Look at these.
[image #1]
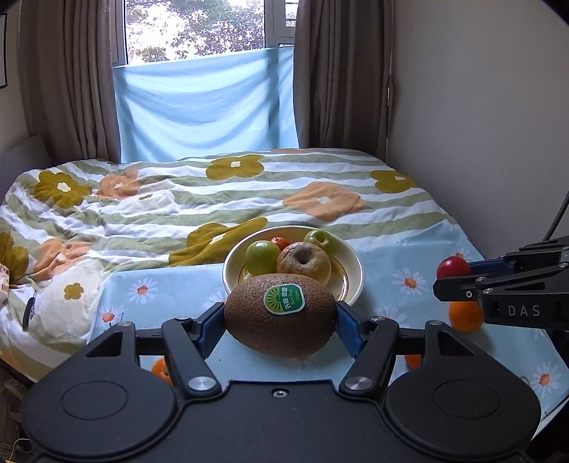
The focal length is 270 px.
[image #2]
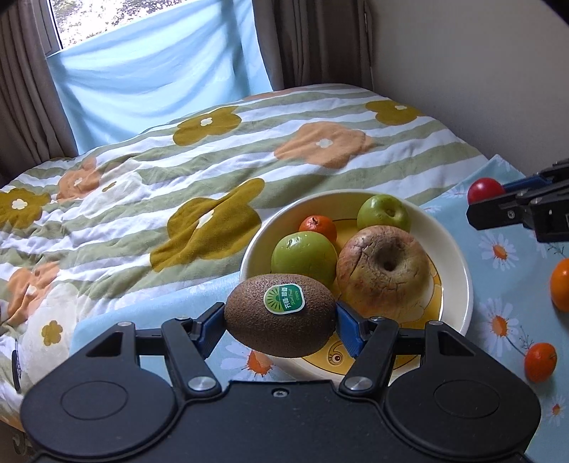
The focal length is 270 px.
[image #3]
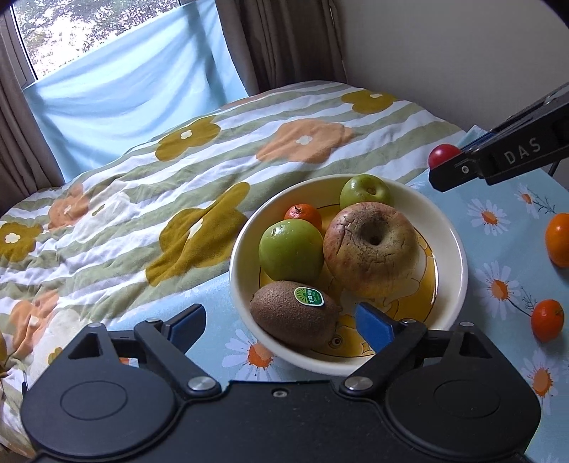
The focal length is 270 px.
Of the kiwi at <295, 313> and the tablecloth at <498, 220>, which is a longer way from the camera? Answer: The tablecloth.
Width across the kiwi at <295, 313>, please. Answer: 4.3cm.
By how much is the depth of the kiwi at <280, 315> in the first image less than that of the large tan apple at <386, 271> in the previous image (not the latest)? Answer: 4.5cm.
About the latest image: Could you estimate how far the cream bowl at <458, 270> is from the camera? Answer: 17.4cm.
